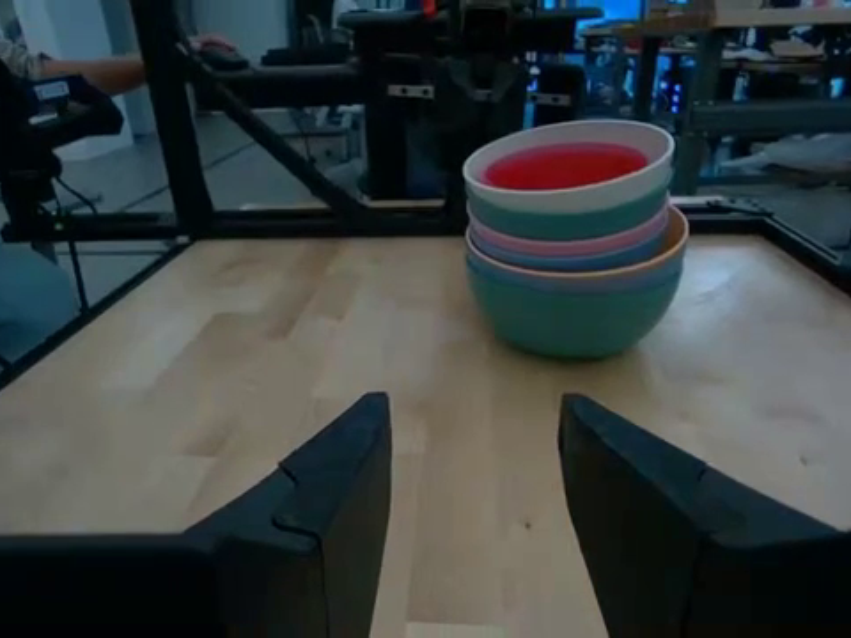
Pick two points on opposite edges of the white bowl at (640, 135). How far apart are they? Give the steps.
Physical span ≈ 14.5 cm
Edge pixels: (463, 173), (668, 161)
Span in pixels = √((668 - 463)² + (173 - 161)²) = 205 px
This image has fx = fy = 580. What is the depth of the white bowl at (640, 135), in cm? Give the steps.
Distance = focal length × physical span / span in pixels = 580 × 14.5 / 205 = 41.0 cm
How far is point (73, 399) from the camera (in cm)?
43.5
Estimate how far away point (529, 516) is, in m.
0.314
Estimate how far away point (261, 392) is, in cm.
43.5
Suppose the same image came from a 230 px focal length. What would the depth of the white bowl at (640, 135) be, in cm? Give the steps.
Distance = focal length × physical span / span in pixels = 230 × 14.5 / 205 = 16.3 cm
